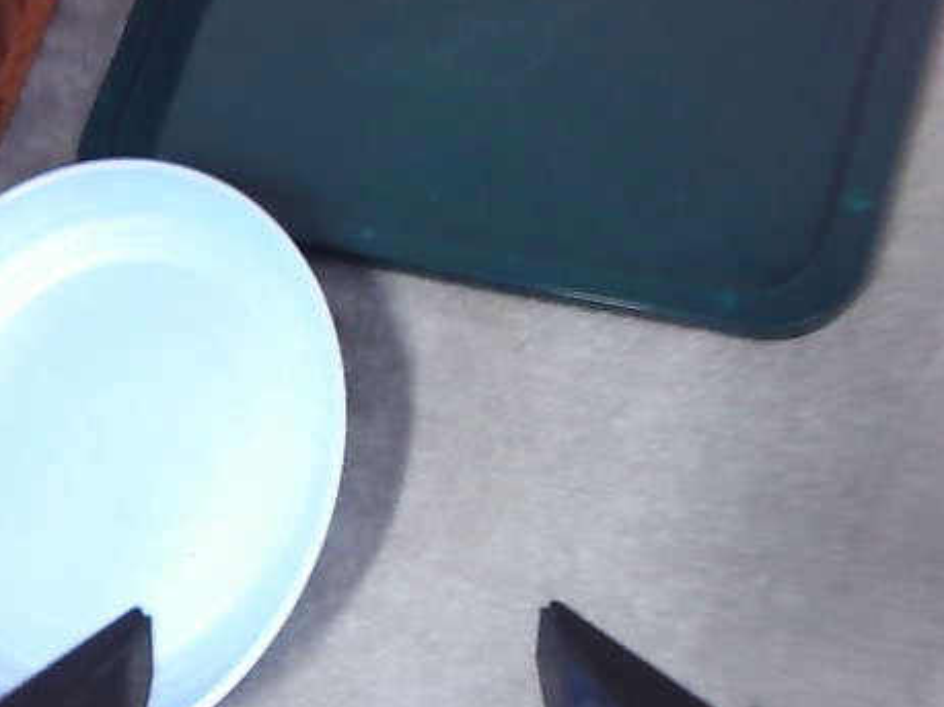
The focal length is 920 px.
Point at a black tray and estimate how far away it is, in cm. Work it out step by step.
Pixel: (554, 107)
Edges: (85, 130), (910, 130)
Size in the image = 910 − 85 = 825 px
Actual size ≈ 27.1 cm
Depth = focal length × actual size ÷ size in the image = 920 × 27.1 ÷ 825 = 30.2 cm
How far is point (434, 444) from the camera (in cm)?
27.4
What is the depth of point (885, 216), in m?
0.24
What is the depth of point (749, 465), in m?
0.24
